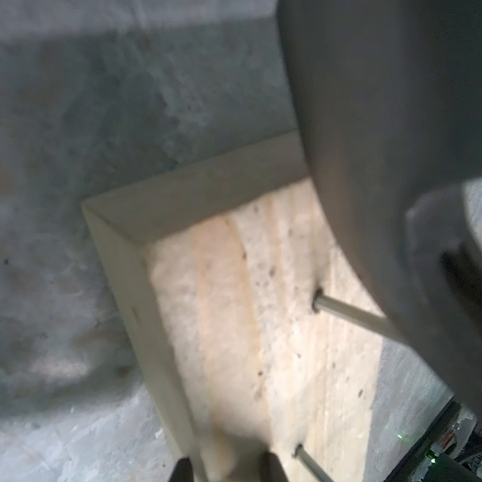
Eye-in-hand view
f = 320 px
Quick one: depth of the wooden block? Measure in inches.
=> 2.2 inches.
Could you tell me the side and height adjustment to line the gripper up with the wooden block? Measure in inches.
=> Left by 0.0 inches; up by 2.7 inches.
